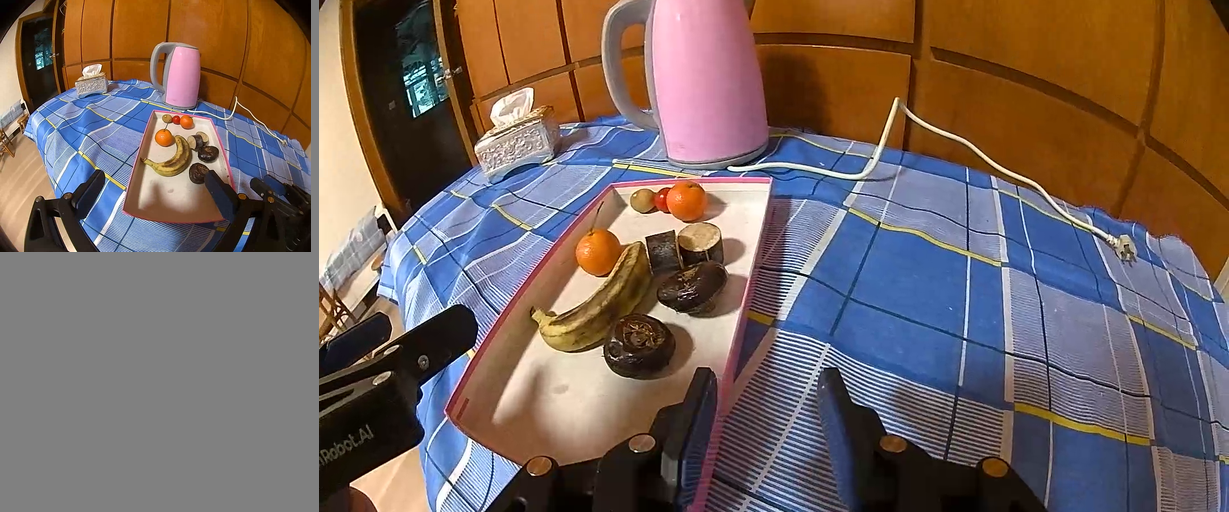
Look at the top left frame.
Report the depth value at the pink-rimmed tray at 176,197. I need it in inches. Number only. 7.3
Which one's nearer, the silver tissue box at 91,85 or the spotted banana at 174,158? spotted banana
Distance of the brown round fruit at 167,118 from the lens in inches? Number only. 13.7
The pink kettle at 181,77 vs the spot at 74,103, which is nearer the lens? pink kettle at 181,77
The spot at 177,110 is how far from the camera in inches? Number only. 16.5
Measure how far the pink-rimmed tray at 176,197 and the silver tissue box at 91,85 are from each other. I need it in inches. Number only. 23.1
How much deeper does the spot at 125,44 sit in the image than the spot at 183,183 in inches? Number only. 13.2
